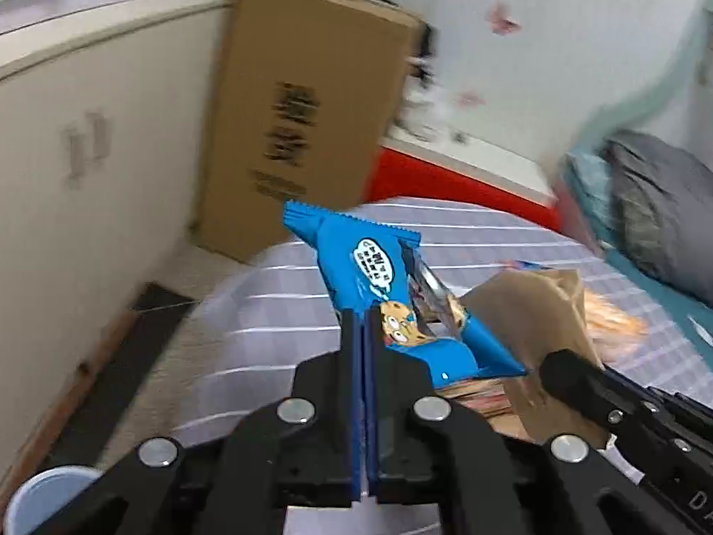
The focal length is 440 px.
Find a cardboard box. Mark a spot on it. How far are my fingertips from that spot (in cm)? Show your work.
Where the fingertips would meet: pixel (354, 324), depth ≈ 13.1 cm
Cardboard box: pixel (314, 60), depth ≈ 99.5 cm
Ahead = object depth − fingertip depth = 99.5 − 13.1 = 86.4 cm
Right of the fingertips ≈ -9.6 cm
Down from the fingertips ≈ -38.8 cm
Straight-line distance = √(ahead² + right² + down²) = √(86.4² + (-9.6)² + (-38.8)²) = 95.2 cm
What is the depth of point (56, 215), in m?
0.619
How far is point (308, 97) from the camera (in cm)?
104.7
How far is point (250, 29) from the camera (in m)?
0.976
